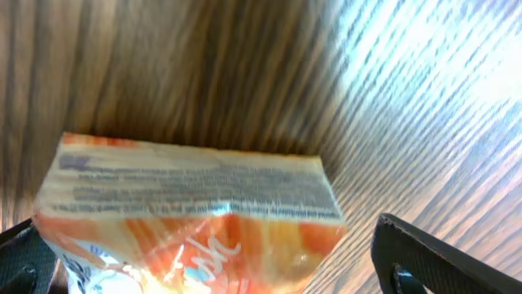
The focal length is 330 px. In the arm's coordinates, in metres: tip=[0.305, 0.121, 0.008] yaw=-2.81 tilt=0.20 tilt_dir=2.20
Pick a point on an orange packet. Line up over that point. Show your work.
Orange packet: at (167, 218)
Going straight down, the gripper lands at: (210, 187)
Offset right in the image ~ -0.010 m
Offset up in the image ~ 0.023 m (measured in the arm's xy plane; from this camera angle, the point appears below the landing spot)
Image right, in the arm's axes = (cos(yaw), sin(yaw)) = (cos(-2.81), sin(-2.81)) = (-0.946, -0.326)
Image up, in the arm's axes = (-sin(yaw), cos(yaw)) = (0.326, -0.946)
Move = offset right * image right + offset up * image up = -0.010 * (-0.946, -0.326) + 0.023 * (0.326, -0.946) = (0.017, -0.018) m
Goal = tip + move = (0.305, 0.121) + (0.017, -0.018) = (0.322, 0.103) m
Distance to move = sqrt(0.017**2 + (-0.018)**2) = 0.025 m
Already lined up (within 0.02 m)? 0.025 >= 0.02, so no
